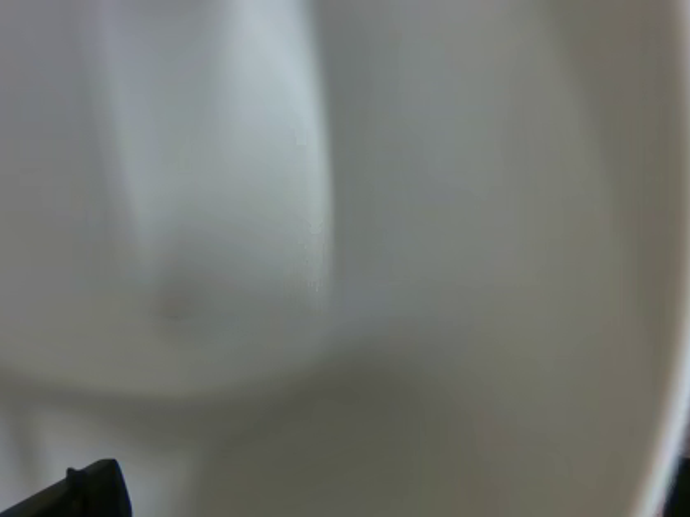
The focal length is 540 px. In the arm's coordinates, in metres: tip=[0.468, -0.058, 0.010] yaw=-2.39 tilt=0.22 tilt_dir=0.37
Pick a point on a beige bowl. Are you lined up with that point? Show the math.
Beige bowl: at (405, 331)
Where the gripper would land: (399, 437)
Gap right in the image ≈ 0.001 m
Gap up in the image ≈ 0.025 m
Image right, in the arm's axes = (cos(yaw), sin(yaw)) = (cos(-2.39), sin(-2.39)) = (-0.731, -0.683)
Image up, in the arm's axes = (-sin(yaw), cos(yaw)) = (0.683, -0.731)
Move = gap right × image right + gap up × image up = 0.001 × (-0.731, -0.683) + 0.025 × (0.683, -0.731) = (0.016, -0.019) m
Target = tip + move = (0.468, -0.058) + (0.016, -0.019) = (0.484, -0.077) m
Length of the move = √(0.016² + (-0.019)²) = 0.025 m
Lined up (within 0.02 m)? 0.025 ≥ 0.02, so no
